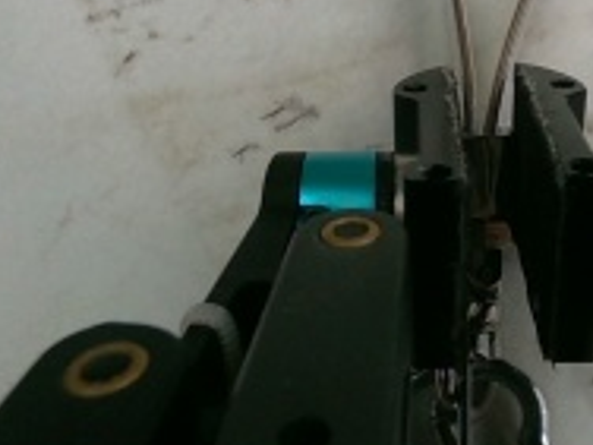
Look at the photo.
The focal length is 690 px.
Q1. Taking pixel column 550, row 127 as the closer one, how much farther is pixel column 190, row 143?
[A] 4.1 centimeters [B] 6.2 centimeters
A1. [A]

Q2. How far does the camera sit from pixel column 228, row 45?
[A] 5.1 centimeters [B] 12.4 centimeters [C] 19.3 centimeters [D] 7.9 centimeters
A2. [B]

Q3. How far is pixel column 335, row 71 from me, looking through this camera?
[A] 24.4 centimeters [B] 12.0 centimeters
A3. [B]

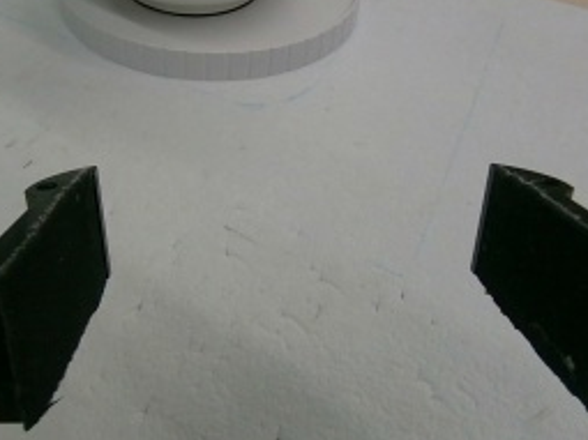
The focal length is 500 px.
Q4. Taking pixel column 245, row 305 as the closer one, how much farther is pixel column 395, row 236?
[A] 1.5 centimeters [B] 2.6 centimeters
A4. [B]

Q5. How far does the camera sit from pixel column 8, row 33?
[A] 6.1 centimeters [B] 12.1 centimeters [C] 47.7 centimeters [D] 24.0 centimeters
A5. [D]

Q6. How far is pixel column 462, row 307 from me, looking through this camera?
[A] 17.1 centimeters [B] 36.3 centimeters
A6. [A]

